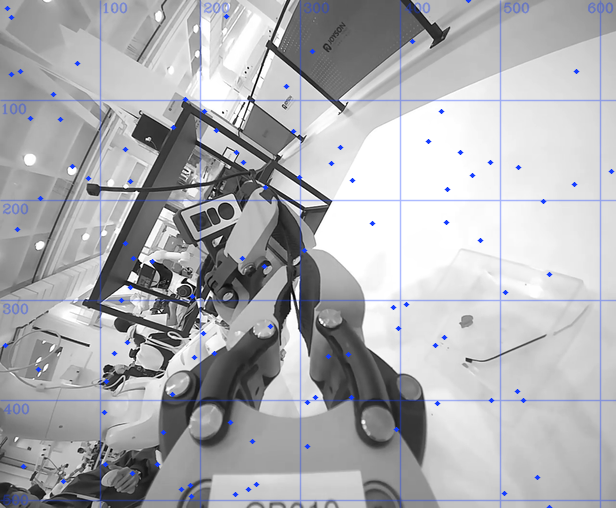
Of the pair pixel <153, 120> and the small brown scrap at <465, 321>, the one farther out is pixel <153, 120>.
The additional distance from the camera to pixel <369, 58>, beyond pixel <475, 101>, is 169.1 cm.
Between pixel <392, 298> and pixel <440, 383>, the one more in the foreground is pixel <440, 383>.
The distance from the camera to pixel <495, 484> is 15.4 cm.
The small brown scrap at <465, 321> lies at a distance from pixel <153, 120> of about 357.5 cm.
